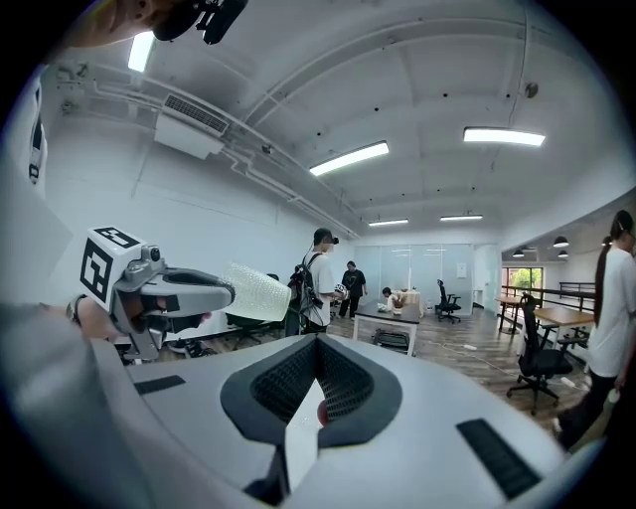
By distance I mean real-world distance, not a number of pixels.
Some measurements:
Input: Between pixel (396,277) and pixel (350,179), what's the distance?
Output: Roughly 11.7ft in a straight line.
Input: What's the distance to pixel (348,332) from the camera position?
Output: 9.8ft, roughly.
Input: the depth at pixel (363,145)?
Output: Roughly 7.7ft from the viewpoint.
